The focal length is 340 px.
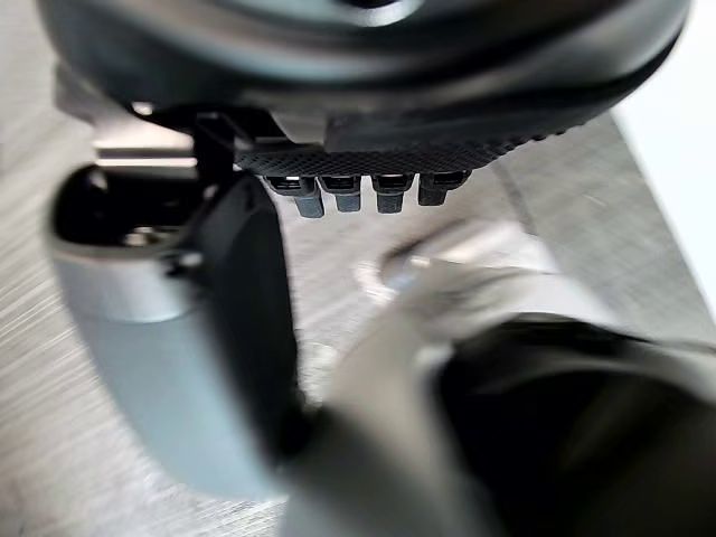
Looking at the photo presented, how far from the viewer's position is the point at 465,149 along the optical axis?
0.214 feet

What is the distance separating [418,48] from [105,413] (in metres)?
0.91

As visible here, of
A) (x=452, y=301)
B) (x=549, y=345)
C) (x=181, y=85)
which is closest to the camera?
(x=181, y=85)

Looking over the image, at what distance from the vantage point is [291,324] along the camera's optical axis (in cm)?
6.9

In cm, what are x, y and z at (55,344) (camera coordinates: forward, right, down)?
(68.8, -63.1, 14.1)

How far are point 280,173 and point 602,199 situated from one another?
0.66m

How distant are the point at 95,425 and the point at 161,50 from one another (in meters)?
0.93

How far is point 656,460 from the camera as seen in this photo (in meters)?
0.07

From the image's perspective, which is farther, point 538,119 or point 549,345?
point 549,345

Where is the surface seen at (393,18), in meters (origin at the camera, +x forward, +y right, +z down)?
(0.039, 0.003, -0.030)

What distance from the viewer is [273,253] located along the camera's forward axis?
0.06m

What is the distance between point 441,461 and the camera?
80 millimetres

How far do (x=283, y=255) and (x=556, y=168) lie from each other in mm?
630

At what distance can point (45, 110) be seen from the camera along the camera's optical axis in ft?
2.10

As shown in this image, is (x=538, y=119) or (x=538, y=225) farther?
(x=538, y=225)

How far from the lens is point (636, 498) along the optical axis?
6.5 centimetres

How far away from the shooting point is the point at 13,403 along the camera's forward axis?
0.72 metres

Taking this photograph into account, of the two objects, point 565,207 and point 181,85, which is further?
point 565,207

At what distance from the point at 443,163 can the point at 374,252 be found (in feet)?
1.75

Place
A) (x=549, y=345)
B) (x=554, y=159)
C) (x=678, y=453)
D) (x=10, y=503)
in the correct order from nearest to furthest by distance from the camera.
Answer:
(x=678, y=453)
(x=549, y=345)
(x=554, y=159)
(x=10, y=503)

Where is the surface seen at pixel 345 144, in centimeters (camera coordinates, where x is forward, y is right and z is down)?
(6.0, -0.4, -2.3)

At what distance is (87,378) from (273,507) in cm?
46.2

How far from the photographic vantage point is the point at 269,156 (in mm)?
66
